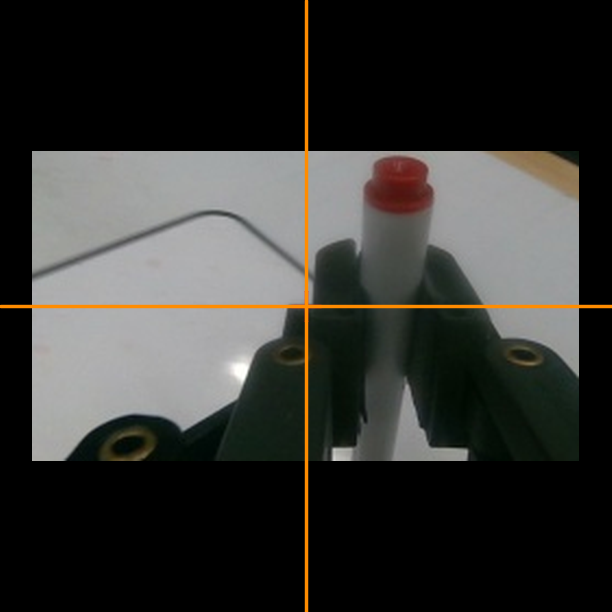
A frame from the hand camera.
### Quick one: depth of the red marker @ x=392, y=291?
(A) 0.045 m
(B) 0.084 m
B

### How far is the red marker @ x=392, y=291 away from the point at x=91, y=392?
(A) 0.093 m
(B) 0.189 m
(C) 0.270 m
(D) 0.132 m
D

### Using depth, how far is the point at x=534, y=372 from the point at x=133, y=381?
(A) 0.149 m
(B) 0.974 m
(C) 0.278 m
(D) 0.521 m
A

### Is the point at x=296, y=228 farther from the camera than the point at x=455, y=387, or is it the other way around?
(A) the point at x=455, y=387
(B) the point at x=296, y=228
B

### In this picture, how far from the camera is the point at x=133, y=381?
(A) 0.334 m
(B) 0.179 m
B

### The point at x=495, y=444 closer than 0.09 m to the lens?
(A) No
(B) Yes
B

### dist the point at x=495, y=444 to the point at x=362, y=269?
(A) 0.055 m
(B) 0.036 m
B

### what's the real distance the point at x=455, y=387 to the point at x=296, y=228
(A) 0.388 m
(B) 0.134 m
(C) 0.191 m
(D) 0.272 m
C

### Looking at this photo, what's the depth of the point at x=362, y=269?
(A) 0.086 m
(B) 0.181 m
A

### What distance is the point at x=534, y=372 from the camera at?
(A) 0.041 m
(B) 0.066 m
B

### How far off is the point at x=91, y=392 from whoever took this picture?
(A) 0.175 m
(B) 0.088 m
A

